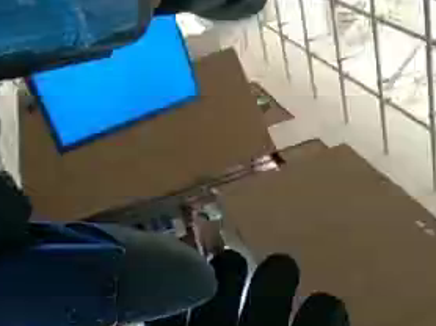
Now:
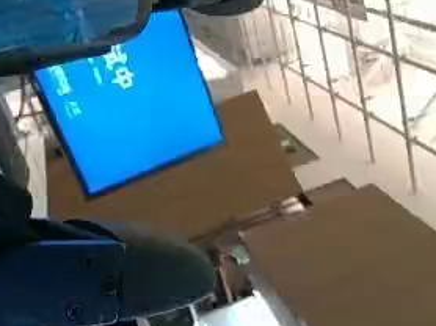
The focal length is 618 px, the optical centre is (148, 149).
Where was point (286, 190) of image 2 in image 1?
[260, 149]
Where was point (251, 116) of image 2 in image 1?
[228, 74]
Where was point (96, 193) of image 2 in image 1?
[69, 146]
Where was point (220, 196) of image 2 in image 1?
[194, 153]
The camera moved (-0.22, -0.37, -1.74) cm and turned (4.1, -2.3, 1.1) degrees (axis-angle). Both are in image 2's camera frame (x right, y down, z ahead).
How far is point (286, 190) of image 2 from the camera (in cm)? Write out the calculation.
Match in image 1: (260, 149)
Lens distortion: small
Without the rotation = (260, 149) rotated by (-4.1, 2.3, -1.1) degrees = (287, 191)
Shift in x = 287 - 286 = 1 px, too small to triangulate
Depth ~ 383.8 cm
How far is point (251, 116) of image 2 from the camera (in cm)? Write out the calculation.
Match in image 1: (228, 74)
Lens distortion: small
Without the rotation = (228, 74) rotated by (-4.1, 2.3, -1.1) degrees = (252, 116)
Shift in x = 252 - 251 = 1 px, too small to triangulate
Depth ~ 409.3 cm
